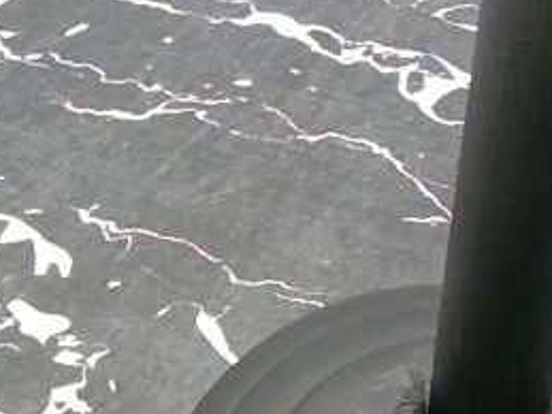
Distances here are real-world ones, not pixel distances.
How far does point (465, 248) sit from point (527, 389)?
2.4 cm

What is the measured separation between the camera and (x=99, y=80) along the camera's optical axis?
0.277 meters

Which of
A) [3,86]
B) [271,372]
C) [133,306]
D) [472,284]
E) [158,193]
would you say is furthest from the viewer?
[3,86]

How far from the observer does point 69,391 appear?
200mm

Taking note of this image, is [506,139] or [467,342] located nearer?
[506,139]

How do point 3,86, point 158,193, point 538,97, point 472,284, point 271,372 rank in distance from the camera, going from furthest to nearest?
point 3,86 → point 158,193 → point 271,372 → point 472,284 → point 538,97

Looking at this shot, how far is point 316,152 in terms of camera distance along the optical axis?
25.1 cm

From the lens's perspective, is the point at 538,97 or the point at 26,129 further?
the point at 26,129

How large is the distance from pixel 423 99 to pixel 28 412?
0.442 feet

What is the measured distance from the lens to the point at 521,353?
0.104m

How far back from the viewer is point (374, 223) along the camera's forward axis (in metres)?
0.231

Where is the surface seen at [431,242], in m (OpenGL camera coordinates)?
(0.038, -0.009, -0.225)

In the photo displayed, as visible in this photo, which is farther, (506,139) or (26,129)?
(26,129)

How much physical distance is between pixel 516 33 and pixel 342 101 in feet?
0.624

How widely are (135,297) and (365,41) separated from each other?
0.115 meters

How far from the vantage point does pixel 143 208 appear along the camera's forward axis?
238 millimetres

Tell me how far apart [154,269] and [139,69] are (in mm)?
78

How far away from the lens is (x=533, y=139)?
0.268 ft

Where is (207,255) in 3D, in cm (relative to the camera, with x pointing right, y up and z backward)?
(-1.5, -1.2, -22.6)

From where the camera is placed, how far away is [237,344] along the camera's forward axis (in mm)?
206

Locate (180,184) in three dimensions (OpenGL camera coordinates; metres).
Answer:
(-0.022, 0.005, -0.244)

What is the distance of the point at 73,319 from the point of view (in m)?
0.214
